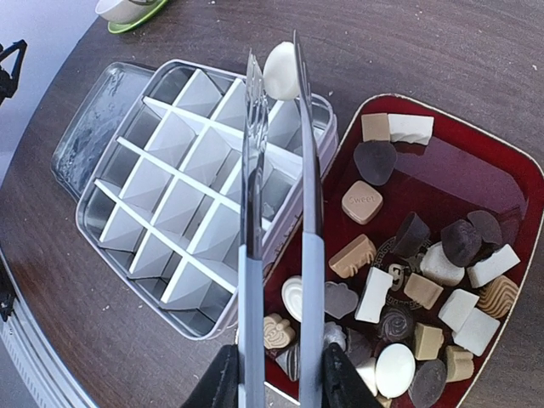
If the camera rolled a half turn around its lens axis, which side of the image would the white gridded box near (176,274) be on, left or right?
Right.
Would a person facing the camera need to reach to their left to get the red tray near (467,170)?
Yes.
